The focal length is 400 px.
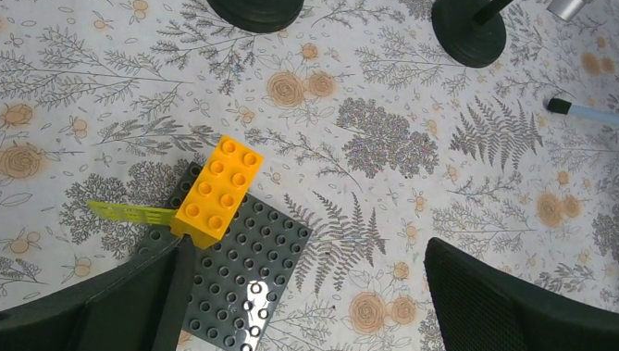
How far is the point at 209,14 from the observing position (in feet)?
1.327

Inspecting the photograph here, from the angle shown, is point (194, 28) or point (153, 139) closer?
point (153, 139)

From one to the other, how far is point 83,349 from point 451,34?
517mm

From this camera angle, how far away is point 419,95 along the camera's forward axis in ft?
1.551

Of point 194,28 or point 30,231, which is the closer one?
point 30,231

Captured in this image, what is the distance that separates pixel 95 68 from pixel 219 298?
0.229 m

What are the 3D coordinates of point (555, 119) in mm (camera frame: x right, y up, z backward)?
(341, 78, -547)

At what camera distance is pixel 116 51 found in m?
0.364

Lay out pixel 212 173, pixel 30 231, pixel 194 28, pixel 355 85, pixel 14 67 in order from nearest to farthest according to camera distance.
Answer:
pixel 212 173 < pixel 30 231 < pixel 14 67 < pixel 194 28 < pixel 355 85

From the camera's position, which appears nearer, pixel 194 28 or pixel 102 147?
pixel 102 147

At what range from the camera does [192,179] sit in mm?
349

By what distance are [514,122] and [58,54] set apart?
51.5 centimetres

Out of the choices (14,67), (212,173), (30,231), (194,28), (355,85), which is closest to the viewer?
(212,173)

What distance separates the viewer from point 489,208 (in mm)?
468

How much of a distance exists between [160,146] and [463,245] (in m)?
0.334

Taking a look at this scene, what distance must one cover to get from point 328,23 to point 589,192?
0.419m

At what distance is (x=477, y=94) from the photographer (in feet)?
1.660

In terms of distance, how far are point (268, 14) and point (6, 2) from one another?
22.7cm

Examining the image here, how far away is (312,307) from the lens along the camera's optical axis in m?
0.367

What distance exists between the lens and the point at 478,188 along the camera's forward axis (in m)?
0.470

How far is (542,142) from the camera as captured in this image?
526mm

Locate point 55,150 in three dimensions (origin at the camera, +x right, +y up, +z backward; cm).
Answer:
(-20.8, 2.0, -32.7)

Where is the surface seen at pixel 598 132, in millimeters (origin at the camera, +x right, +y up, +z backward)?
(420, 62, -571)
